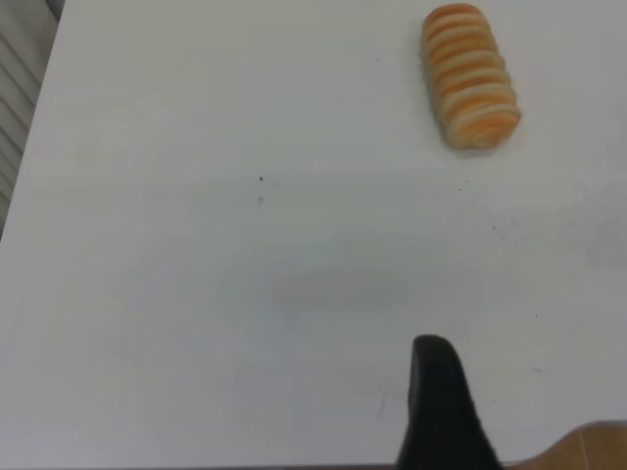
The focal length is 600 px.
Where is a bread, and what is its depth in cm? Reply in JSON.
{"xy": [473, 97], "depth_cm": 47.9}
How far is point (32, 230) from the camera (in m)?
0.489
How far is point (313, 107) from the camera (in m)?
0.532
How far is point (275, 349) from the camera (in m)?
0.434
